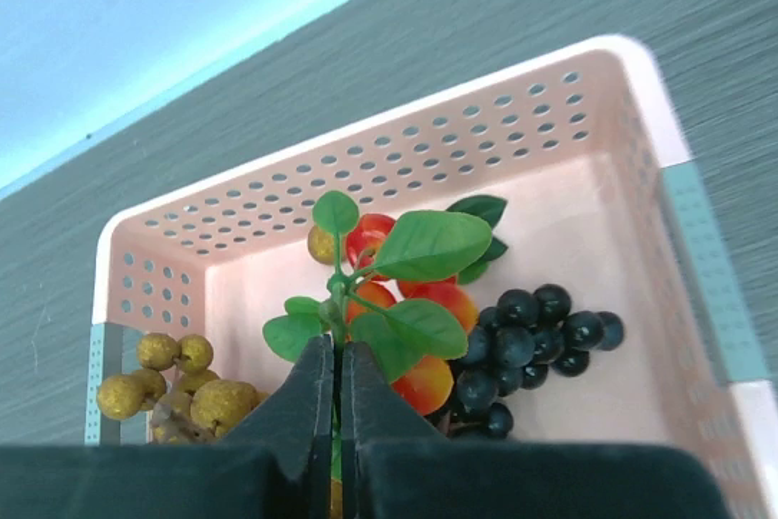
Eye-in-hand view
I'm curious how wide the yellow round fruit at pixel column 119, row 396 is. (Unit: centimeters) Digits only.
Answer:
2.1
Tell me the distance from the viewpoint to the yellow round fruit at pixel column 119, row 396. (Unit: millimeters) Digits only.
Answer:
257
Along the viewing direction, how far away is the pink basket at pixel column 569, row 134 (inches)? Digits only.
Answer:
11.0
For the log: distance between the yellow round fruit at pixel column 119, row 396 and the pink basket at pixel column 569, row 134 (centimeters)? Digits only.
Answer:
25.0
